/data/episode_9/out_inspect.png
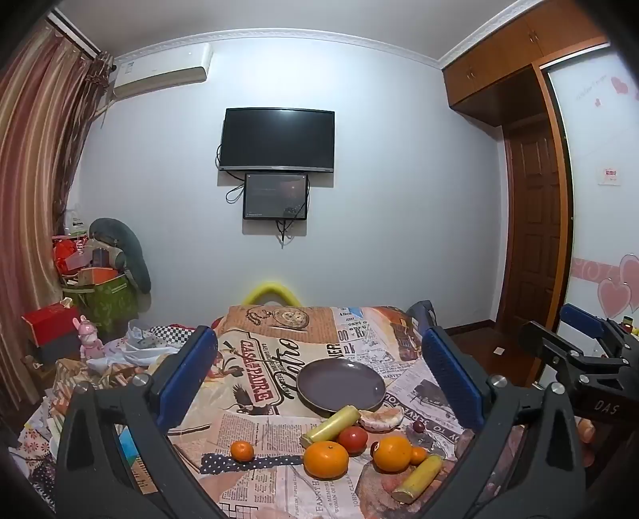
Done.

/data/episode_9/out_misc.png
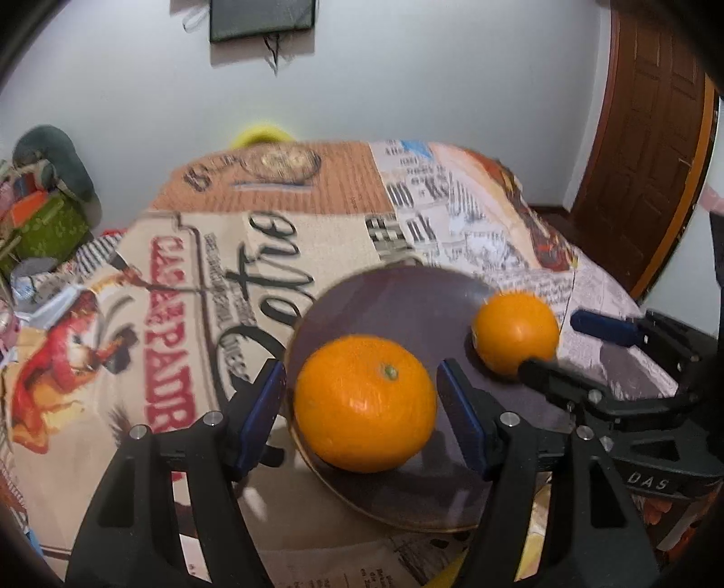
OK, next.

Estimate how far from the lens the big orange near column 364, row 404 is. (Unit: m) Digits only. 0.10
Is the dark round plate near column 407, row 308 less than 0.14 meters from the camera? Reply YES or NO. NO
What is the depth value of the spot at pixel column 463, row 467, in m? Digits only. 0.13
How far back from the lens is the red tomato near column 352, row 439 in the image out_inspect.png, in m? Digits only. 0.31
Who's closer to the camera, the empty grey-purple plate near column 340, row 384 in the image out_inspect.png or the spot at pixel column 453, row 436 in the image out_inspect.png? spot at pixel column 453, row 436 in the image out_inspect.png
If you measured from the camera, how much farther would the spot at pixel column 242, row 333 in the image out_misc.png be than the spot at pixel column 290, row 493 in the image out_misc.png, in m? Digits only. 0.07
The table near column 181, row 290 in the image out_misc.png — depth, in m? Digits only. 0.22
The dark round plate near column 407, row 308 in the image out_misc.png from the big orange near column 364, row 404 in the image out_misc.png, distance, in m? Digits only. 0.11
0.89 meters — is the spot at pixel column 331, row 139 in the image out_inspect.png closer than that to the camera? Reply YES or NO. NO
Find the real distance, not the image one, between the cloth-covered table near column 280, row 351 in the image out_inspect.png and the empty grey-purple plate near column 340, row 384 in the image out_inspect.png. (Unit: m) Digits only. 0.22
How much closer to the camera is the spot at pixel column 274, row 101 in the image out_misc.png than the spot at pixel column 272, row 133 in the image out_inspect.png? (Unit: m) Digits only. 0.50
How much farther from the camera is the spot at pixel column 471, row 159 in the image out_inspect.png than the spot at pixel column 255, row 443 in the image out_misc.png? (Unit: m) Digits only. 1.66
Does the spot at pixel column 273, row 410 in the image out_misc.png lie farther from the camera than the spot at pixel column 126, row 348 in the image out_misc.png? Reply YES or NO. NO
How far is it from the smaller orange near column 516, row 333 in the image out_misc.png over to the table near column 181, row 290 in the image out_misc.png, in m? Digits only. 0.27
